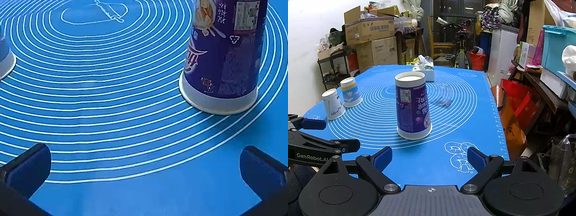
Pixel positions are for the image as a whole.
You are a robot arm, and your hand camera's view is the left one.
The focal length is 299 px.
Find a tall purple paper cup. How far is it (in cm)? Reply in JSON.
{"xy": [227, 39], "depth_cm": 22.5}
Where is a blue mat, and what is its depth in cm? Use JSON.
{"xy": [107, 71], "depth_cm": 31.5}
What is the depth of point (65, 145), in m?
0.24
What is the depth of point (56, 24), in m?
0.40
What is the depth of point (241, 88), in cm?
25.1
